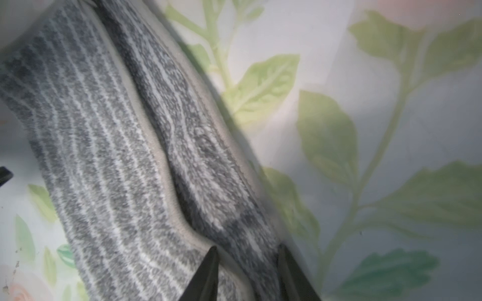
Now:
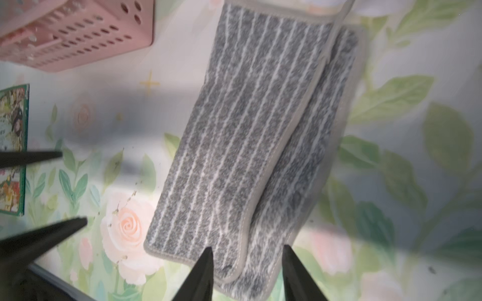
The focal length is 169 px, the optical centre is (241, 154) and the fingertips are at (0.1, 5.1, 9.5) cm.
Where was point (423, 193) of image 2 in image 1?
[313, 217]
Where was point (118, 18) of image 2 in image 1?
out of view
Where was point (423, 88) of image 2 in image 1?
[288, 72]
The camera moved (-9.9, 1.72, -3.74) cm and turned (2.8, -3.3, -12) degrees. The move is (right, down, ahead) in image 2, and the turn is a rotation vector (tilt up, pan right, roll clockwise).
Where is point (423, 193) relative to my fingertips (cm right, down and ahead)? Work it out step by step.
In image 1: (313, 217)
Lens distortion: small
Without the rotation = (313, 217) rotated by (-2.8, 3.3, 12) degrees = (310, 244)
Shift in x = 310 − 423 = -113 px
Pixels from centre = 310 − 241 = 69 px
Depth = (focal length × move right − pixels from centre × move ahead) ÷ shift = (169 × (-9.9) − 69 × (-3.74)) ÷ (-113) = (-1673.1 − (-258.06)) ÷ (-113) = -1415.04 ÷ (-113) = 12.5 cm
Right of the camera ≈ 13.5 cm
Down from the camera ≈ 2.7 cm
From the fingertips = (right, down, depth) − fingertips = (13.5, 2.7, 12.5) − (0.1, 5.1, 9.5) = (13.4, -2.4, 3.0) cm
Between the fingers? no
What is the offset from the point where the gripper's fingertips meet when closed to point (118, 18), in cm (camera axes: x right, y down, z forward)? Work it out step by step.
In image 1: out of view, so can't triangulate
Estimated depth ≈ 17.0 cm
Right of the camera ≈ -12.5 cm
Down from the camera ≈ -12.8 cm
From the fingertips = (right, down, depth) − fingertips = (-12.5, -12.8, 17.0) − (0.1, 5.1, 9.5) = (-12.6, -17.9, 7.5) cm
Between the fingers? no
